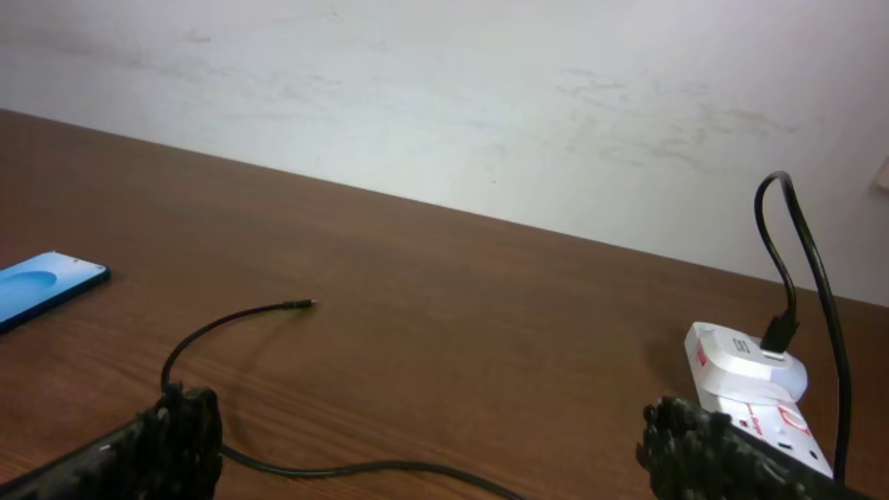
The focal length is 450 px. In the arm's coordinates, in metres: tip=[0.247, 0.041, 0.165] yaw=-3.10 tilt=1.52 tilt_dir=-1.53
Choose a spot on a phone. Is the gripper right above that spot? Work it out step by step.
Phone: pixel (53, 277)
Going straight down, the gripper lands: below the image
Offset right in the image ≈ -0.320 m
Offset up in the image ≈ 0.260 m
Image right, in the arm's axes = (cos(yaw), sin(yaw)) = (cos(-3.10), sin(-3.10)) = (-0.999, -0.042)
Image up, in the arm's axes = (-sin(yaw), cos(yaw)) = (0.042, -0.999)
Move = offset right · image right + offset up · image up = -0.320 · (-0.999, -0.042) + 0.260 · (0.042, -0.999) = (0.331, -0.246) m
Goal = tip + move = (0.247, 0.041) + (0.331, -0.246) = (0.578, -0.205) m
Distance to move = √(0.331² + (-0.246)²) = 0.412 m
Lined up (within 0.02 m)? 0.412 ≥ 0.02, so no
